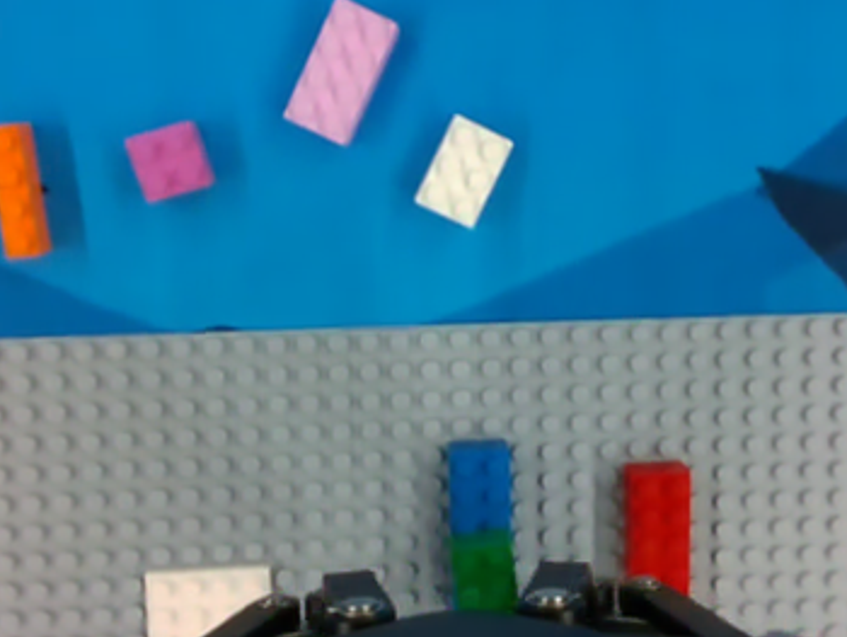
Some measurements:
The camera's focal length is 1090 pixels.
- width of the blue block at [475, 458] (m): 0.016
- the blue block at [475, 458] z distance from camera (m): 0.284
